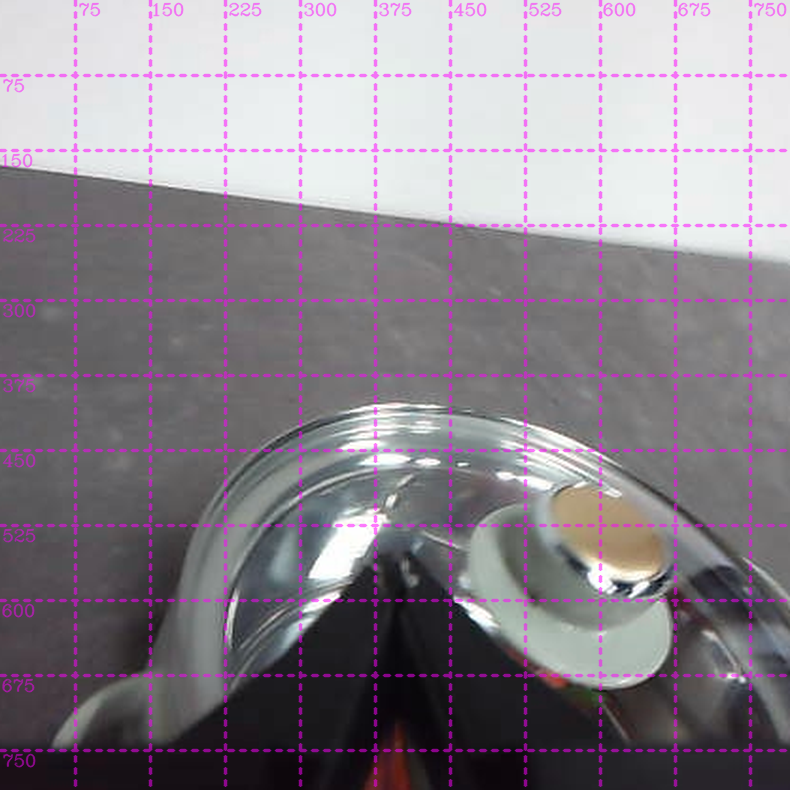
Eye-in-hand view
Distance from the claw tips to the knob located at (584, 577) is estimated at 0.13 m.
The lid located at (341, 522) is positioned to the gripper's left.
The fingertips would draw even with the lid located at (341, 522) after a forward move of 0.19 m.
